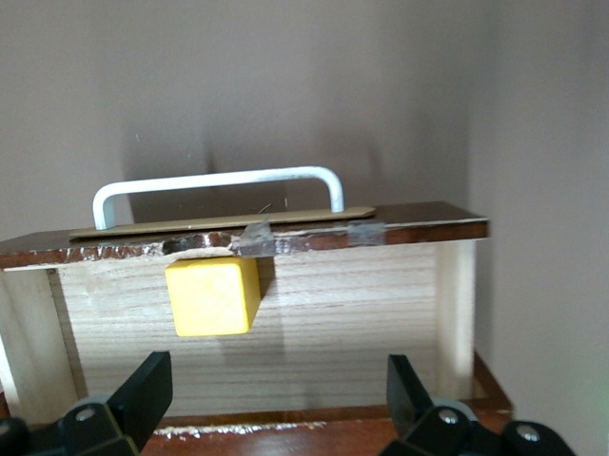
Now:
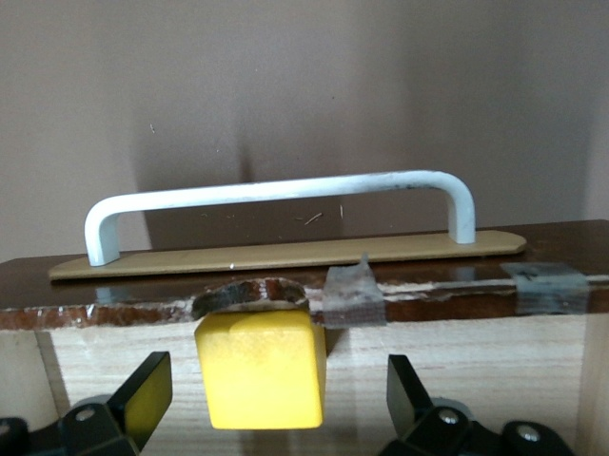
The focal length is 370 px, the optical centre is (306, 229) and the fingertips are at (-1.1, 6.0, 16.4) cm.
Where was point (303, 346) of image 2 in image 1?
[235, 277]
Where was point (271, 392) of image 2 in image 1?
[215, 309]
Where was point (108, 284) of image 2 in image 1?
[109, 240]
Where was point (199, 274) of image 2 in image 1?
[169, 232]
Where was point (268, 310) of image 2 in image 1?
[214, 256]
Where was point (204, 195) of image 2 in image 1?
[173, 182]
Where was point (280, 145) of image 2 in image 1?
[237, 151]
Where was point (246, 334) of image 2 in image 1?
[199, 270]
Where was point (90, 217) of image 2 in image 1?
[97, 196]
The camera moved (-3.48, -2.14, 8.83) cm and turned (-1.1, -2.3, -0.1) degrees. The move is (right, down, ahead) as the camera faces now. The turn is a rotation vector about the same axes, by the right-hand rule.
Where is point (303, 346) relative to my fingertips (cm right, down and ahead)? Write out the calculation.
In image 1: (235, 277)
Lens distortion: small
With the camera's turn undone = (235, 277) rotated by (1.1, 2.3, 0.1) degrees = (250, 269)
Disparity in y = 269 - 346 = -77 px
Pixels from centre = 269 - 229 = 40 px
Depth = (focal length * move down - pixels from centre * move ahead) / disparity = (370 * (-2.14) - 40 * 8.83) / (-77) = (-791.8 - 353.2) / (-77) = -1145 / (-77) = 14.9 cm
Right of the camera = (x - centre x) * depth / focal length = (303 - 306) * 14.9 / 370 = -0.1 cm
Down from the camera = (y - centre y) * depth / focal length = (346 - 229) * 14.9 / 370 = 4.7 cm
From the fingertips = (right, down, depth) - fingertips = (-0.1, 4.7, 14.9) - (-1.1, 6.0, 16.4) = (1.0, -1.3, -1.5) cm
Would closing now pinch that exact spot? maybe
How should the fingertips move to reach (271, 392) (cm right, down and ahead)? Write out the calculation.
In image 1: (215, 309)
Lens distortion: small
With the camera's turn undone = (215, 309) rotated by (1.1, 2.3, 0.1) degrees = (231, 301)
Disparity in y = 301 - 392 = -91 px
Pixels from centre = 301 - 229 = 72 px
Depth = (focal length * move down - pixels from centre * move ahead) / disparity = (370 * (-2.14) - 72 * 8.83) / (-91) = (-791.8 - 635.76) / (-91) = -1427.56 / (-91) = 15.7 cm
Right of the camera = (x - centre x) * depth / focal length = (271 - 306) * 15.7 / 370 = -1.5 cm
Down from the camera = (y - centre y) * depth / focal length = (392 - 229) * 15.7 / 370 = 6.9 cm
From the fingertips = (right, down, depth) - fingertips = (-1.5, 6.9, 15.7) - (-1.1, 6.0, 16.4) = (-0.4, 0.9, -0.7) cm
Would closing now pinch that exact spot? yes
